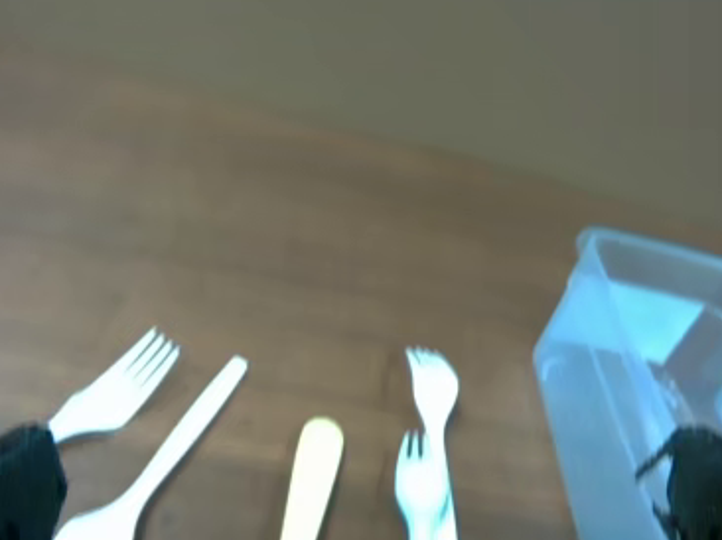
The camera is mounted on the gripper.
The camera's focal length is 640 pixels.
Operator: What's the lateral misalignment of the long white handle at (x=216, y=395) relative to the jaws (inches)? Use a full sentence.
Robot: The horizontal offset in the image from the tool tip to the long white handle at (x=216, y=395) is 3.2 inches left.
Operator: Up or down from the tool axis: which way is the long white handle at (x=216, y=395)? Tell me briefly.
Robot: Shift down.
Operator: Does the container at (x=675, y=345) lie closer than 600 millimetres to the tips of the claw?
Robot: Yes
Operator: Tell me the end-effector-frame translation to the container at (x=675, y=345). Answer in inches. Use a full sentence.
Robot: Move the gripper 8.4 inches right, 7.6 inches down and 11.5 inches forward.
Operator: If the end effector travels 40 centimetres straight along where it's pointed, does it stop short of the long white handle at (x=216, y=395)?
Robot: No
